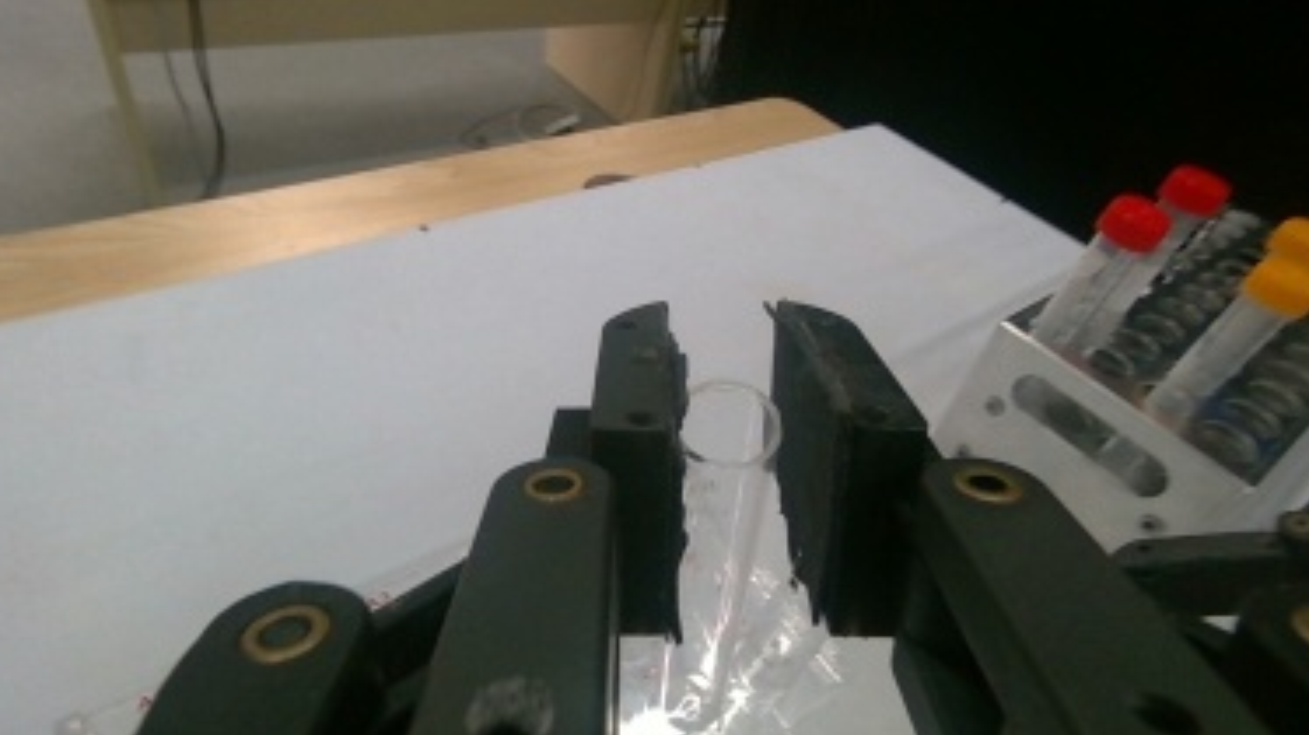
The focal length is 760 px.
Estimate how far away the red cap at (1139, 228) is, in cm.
26.5
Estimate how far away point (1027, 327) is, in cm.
31.0
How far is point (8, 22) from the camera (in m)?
2.083
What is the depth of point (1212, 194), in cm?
28.6
